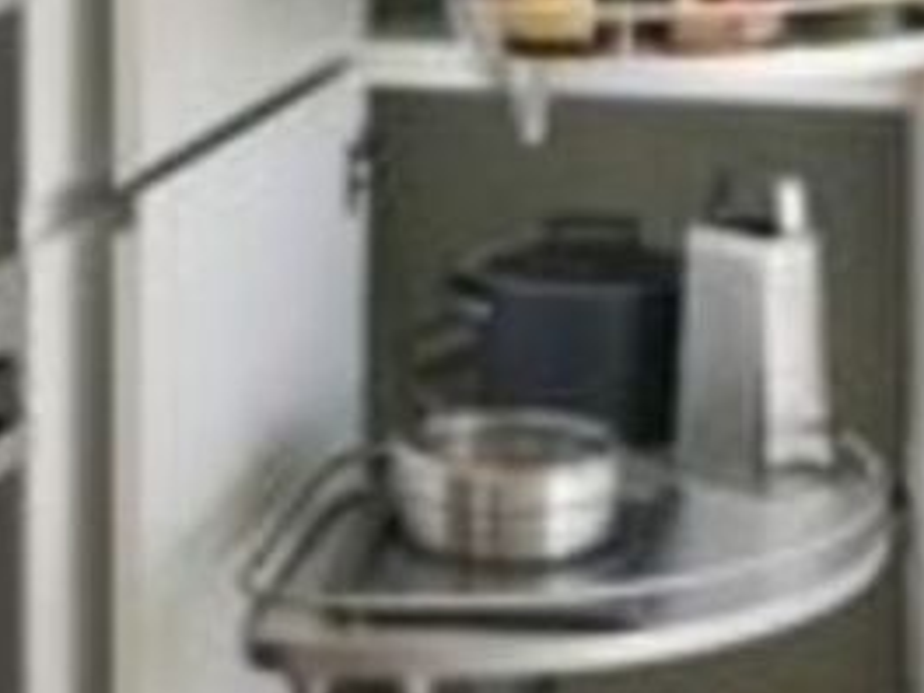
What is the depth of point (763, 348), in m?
2.871
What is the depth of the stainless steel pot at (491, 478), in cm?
273.0
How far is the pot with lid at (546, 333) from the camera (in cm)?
293.4
